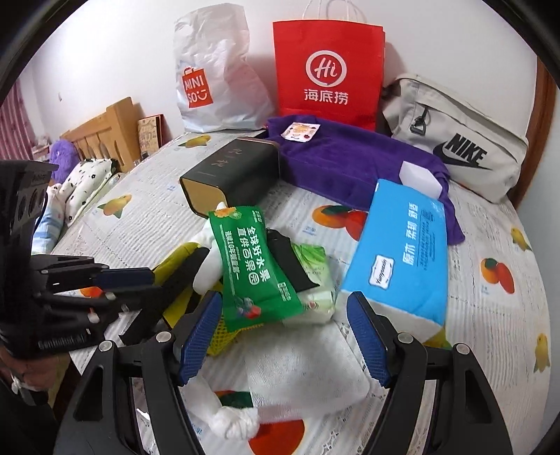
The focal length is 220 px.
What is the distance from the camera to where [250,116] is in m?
0.432

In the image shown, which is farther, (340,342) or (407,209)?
(407,209)

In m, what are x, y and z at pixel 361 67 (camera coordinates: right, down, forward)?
(0.150, -0.336, 0.305)

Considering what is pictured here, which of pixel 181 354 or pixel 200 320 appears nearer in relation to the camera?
pixel 181 354

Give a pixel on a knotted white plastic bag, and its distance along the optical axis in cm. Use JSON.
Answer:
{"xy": [305, 378], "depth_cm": 14.4}

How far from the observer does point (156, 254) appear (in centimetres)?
22.8

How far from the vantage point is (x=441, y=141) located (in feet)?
0.978

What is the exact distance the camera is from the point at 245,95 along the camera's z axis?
0.393 metres

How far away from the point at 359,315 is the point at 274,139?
353 mm

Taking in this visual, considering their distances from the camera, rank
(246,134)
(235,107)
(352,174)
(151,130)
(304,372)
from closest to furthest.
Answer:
(304,372), (352,174), (235,107), (246,134), (151,130)

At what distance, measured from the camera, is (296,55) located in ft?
1.076

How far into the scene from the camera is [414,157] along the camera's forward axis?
13.40 inches

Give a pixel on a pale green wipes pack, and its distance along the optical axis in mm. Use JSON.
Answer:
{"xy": [315, 280], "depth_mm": 169}

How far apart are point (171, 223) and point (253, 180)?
12.9 centimetres

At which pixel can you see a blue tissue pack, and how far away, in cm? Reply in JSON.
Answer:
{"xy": [403, 259], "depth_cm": 14.8}

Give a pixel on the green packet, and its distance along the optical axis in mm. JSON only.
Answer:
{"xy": [245, 266], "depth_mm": 168}

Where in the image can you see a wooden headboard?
(105,130)

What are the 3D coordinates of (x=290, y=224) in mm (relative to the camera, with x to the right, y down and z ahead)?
(7, -16, 258)

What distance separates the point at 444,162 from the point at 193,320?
46.4 centimetres

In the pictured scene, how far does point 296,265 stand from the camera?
0.178m

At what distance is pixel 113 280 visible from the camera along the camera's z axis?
135 mm

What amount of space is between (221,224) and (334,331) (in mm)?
139
